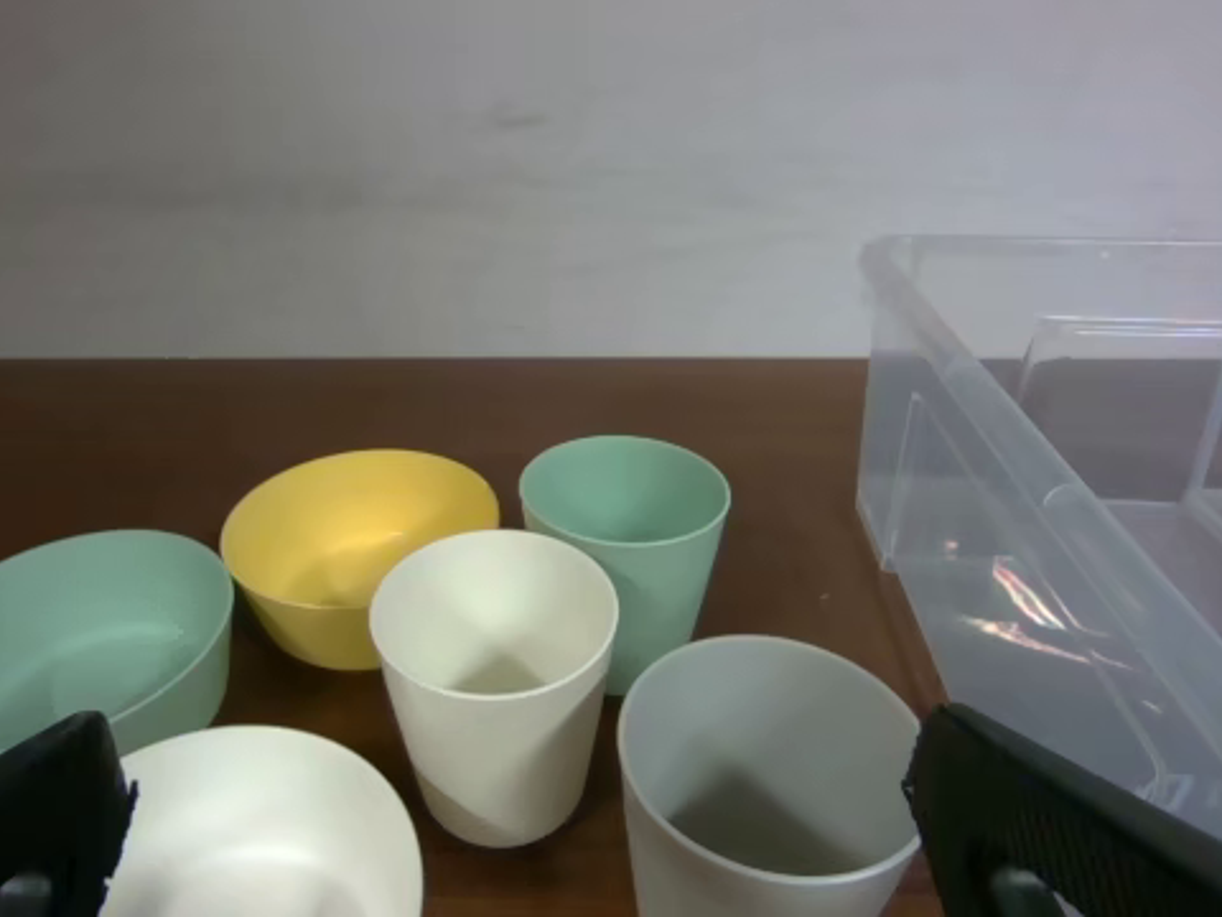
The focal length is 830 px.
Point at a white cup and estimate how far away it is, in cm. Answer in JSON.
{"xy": [492, 607], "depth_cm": 29.8}
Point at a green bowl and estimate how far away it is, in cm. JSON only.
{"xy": [85, 627], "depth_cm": 35.6}
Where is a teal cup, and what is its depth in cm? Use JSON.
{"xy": [622, 495], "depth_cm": 35.1}
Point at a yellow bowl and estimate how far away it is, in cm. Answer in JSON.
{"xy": [329, 523], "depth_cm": 41.1}
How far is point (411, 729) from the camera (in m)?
0.24
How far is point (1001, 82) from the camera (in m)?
0.52
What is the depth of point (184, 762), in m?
0.25
